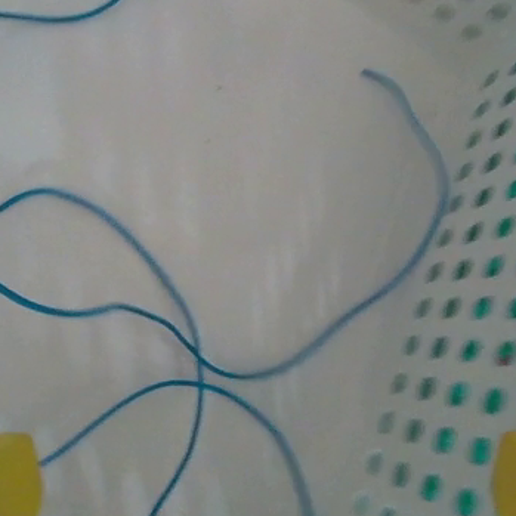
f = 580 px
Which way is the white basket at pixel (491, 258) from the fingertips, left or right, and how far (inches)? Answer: The off-center distance of the white basket at pixel (491, 258) from the gripper centerline is 3.0 inches right.
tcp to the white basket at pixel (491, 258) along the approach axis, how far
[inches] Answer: The approach depth from the fingertips to the white basket at pixel (491, 258) is about 4.1 inches.
